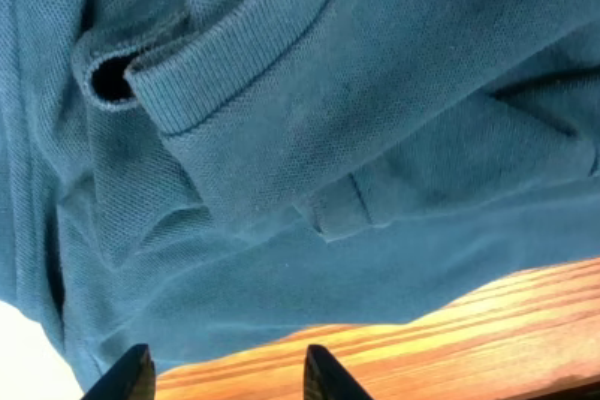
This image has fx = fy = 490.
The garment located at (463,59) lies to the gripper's right.
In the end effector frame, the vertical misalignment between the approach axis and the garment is 4.3 centimetres up.
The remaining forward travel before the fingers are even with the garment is 9.1 centimetres.
